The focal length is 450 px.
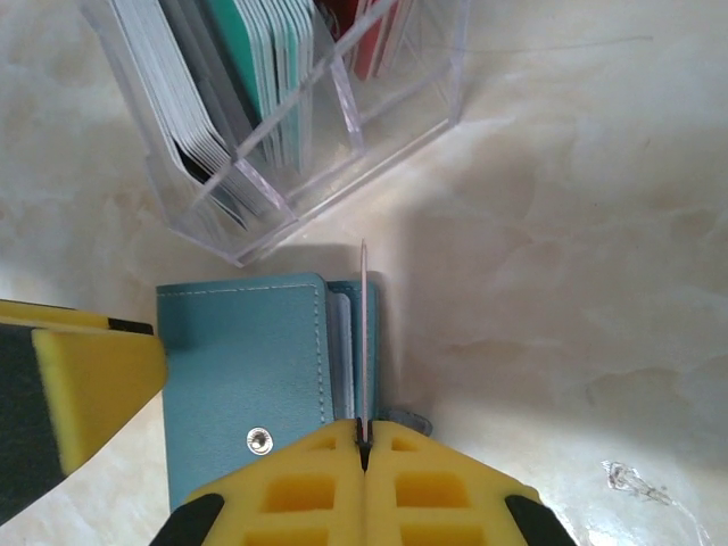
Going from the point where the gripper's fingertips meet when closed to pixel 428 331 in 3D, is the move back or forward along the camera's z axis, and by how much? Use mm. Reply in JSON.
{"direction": "forward", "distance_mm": 45}

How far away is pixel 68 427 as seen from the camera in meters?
0.10

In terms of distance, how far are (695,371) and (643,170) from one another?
5.2 centimetres

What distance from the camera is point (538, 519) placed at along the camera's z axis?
0.188ft

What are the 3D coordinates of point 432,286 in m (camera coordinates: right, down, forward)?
(0.021, 0.003, 0.137)

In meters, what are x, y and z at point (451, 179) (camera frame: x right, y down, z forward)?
(0.026, -0.030, 0.134)

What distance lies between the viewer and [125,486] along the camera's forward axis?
19.5cm

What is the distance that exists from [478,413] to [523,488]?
2.68 inches

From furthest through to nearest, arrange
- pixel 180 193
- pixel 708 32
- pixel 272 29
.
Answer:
pixel 180 193
pixel 708 32
pixel 272 29

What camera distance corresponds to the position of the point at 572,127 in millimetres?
121

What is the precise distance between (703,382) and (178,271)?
0.18 m

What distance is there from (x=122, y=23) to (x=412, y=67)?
0.264 feet

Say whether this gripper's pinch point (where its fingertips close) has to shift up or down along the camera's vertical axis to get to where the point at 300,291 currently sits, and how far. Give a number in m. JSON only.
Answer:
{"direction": "up", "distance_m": 0.031}

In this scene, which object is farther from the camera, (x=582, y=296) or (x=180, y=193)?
(x=180, y=193)

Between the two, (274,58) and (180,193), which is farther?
(180,193)

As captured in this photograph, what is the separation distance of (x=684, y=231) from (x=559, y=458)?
6.8 cm

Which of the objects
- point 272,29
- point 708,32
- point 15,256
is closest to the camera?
point 272,29

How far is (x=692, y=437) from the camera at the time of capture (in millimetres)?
110

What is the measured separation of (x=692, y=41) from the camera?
109 millimetres

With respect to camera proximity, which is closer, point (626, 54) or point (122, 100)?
point (626, 54)

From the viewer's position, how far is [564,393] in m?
0.12

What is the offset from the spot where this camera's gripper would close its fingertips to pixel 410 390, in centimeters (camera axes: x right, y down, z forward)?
(1.4, 0.0, 4.7)

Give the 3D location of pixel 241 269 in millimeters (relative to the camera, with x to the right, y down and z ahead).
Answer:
(-46, -3, 167)

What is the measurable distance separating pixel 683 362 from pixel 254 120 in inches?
4.84

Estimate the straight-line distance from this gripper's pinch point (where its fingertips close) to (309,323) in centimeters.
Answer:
5.0

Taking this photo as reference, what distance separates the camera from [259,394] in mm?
141

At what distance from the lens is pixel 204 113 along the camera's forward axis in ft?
0.33
